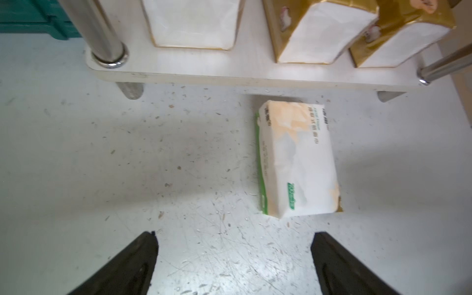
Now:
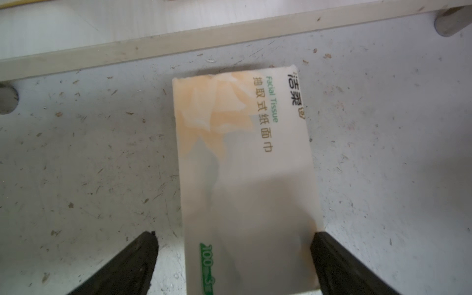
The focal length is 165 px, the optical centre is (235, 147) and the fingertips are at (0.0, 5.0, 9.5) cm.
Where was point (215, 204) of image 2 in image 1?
[295, 164]
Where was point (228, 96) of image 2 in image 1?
[298, 114]
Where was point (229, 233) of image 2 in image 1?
[299, 179]
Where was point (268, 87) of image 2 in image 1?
[315, 113]
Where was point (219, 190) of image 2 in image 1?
[296, 158]
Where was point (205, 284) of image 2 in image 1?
[291, 202]
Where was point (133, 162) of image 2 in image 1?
[220, 145]
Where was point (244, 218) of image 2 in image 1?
[306, 173]
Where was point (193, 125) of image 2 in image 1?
[282, 125]
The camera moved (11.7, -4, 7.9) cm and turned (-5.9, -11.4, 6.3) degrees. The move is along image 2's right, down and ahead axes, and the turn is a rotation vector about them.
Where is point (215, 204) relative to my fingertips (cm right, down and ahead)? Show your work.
Match in image 1: (295, 164)
Lens distortion: small
With the camera's turn undone = (295, 164) rotated by (5.9, 11.4, -6.3) degrees = (336, 139)
Parallax in x = 336 − 215 = 121 px
Pixels from centre = 336 − 235 = 101 px
Depth = (focal length × move right − pixels from centre × move ahead) ÷ parallax = (165 × 11.7 − 101 × 7.9) ÷ 121 = (1930.5 − 797.9) ÷ 121 = 1132.6 ÷ 121 = 9.4 cm
Right of the camera ≈ -1.1 cm
Down from the camera ≈ 3.0 cm
From the fingertips = (right, down, depth) − fingertips = (-1.1, 3.0, 9.4) − (0.0, 5.0, 9.5) = (-1.1, -2.0, -0.1) cm
If I closed now, would that point be between the fingertips? no
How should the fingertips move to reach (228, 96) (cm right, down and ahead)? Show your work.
Match in image 1: (298, 114)
Lens distortion: small
With the camera's turn undone = (298, 114) rotated by (5.9, 11.4, -6.3) degrees = (336, 82)
Parallax in x = 336 − 228 = 108 px
Pixels from centre = 336 − 235 = 101 px
Depth = (focal length × move right − pixels from centre × move ahead) ÷ parallax = (165 × 11.7 − 101 × 7.9) ÷ 108 = (1930.5 − 797.9) ÷ 108 = 1132.6 ÷ 108 = 10.5 cm
Right of the camera ≈ -0.5 cm
Down from the camera ≈ -3.0 cm
From the fingertips = (right, down, depth) − fingertips = (-0.5, -3.0, 10.5) − (0.0, 5.0, 9.5) = (-0.5, -8.0, 1.0) cm
If I closed now, would that point be between the fingertips? no
